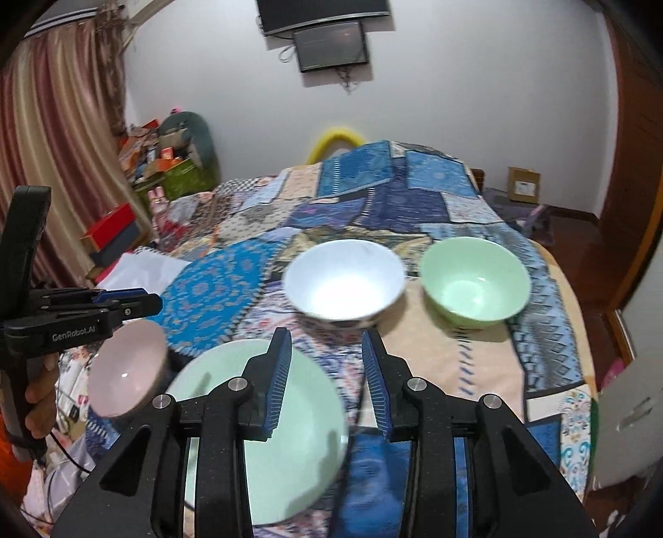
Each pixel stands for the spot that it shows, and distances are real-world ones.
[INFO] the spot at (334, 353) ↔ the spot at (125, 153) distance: 211.3 centimeters
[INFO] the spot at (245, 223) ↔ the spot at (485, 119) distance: 146.8 centimeters
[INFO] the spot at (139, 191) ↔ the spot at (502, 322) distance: 197.5 centimeters
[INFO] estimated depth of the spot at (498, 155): 121.0 centimeters
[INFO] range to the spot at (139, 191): 136.9 centimeters
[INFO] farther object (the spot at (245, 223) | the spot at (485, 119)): The spot at (485, 119)
